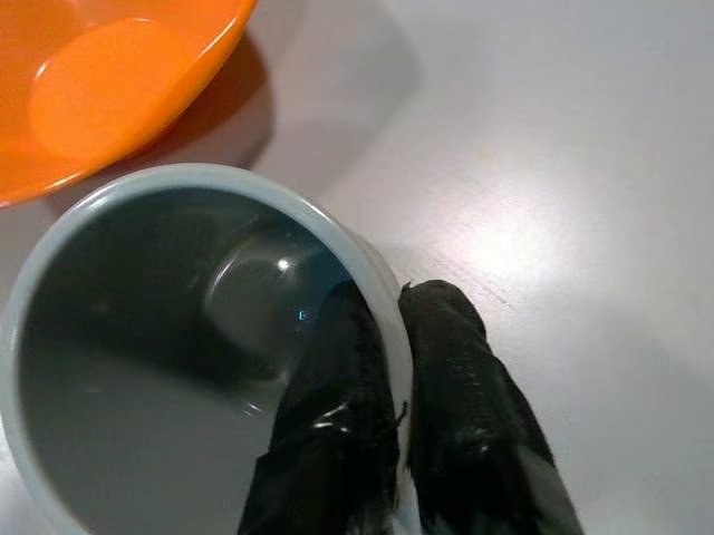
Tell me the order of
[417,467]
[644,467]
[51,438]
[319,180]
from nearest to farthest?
1. [417,467]
2. [51,438]
3. [644,467]
4. [319,180]

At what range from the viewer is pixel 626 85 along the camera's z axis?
0.17m

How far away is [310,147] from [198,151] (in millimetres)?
50

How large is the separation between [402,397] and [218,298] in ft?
0.29

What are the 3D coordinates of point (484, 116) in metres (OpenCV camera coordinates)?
(0.048, -0.056, 0.171)

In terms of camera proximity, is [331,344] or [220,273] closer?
[331,344]

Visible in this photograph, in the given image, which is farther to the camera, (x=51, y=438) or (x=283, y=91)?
(x=283, y=91)

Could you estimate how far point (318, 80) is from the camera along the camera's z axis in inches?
7.40

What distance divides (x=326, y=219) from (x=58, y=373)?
0.06 m

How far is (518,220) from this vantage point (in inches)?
6.21

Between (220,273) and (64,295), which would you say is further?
(220,273)

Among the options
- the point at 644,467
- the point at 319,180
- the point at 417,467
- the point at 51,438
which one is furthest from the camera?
the point at 319,180

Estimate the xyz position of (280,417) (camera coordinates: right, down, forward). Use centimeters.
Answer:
(-1.1, 2.2, 6.4)

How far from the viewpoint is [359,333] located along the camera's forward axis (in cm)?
6.9

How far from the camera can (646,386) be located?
0.450ft

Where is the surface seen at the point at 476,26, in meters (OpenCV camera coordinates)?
(0.047, -0.095, 0.181)

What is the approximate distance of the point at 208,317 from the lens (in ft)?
0.47

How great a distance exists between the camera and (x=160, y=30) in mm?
210

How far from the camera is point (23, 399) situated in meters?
0.08

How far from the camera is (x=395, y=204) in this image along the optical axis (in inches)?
6.54

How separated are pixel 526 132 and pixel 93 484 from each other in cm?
16.6

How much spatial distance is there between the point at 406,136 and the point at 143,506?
0.14 m
